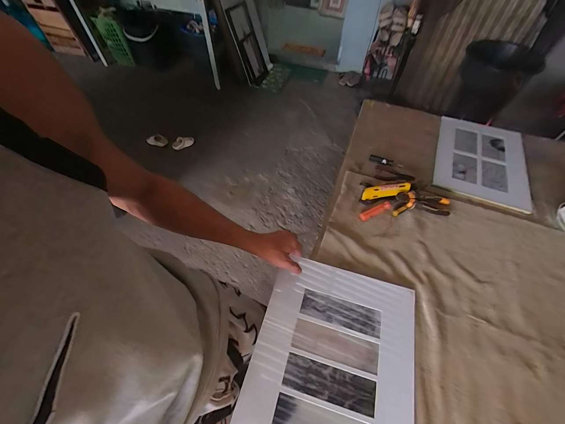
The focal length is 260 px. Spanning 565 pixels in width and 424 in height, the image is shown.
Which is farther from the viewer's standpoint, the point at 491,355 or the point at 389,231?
the point at 389,231

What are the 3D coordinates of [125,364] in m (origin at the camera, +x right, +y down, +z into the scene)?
(-0.141, 0.138, 0.230)

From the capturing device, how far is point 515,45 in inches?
70.86

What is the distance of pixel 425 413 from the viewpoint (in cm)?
43.9

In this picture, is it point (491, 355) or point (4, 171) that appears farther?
point (491, 355)

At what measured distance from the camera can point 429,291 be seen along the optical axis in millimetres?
562

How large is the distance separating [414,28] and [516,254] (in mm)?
1768

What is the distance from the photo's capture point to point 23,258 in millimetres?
148

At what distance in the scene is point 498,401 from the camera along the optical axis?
452 millimetres

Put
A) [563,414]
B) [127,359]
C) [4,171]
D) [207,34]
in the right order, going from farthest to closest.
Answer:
[207,34]
[563,414]
[127,359]
[4,171]

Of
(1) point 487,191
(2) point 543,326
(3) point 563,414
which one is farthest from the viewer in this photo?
(1) point 487,191

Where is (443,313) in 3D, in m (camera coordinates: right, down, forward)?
(0.339, 0.213, 0.537)

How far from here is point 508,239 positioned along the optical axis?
634 mm

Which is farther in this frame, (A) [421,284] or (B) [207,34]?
(B) [207,34]

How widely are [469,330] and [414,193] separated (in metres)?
0.328

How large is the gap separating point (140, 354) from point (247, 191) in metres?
1.538

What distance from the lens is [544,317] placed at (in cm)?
52.9

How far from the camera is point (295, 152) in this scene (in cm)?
199.0

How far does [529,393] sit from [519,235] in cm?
35.9

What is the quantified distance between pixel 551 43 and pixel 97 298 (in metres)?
2.737

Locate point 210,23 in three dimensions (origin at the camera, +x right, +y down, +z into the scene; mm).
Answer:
(-634, -1663, 2253)

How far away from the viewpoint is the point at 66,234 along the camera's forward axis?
0.557 ft

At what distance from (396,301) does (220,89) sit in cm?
258.0
